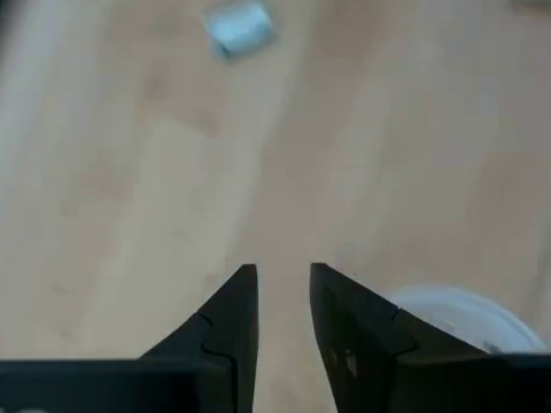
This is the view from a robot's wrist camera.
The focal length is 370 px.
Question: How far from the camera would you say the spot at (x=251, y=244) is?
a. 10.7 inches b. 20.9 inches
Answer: a

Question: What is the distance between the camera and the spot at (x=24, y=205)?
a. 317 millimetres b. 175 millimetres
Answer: a

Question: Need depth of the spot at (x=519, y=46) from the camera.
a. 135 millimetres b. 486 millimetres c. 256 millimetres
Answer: c

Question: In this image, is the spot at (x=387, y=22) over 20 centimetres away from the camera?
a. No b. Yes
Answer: b

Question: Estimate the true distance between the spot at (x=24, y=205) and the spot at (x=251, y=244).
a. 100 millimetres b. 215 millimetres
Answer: b

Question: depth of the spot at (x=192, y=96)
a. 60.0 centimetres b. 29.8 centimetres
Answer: b

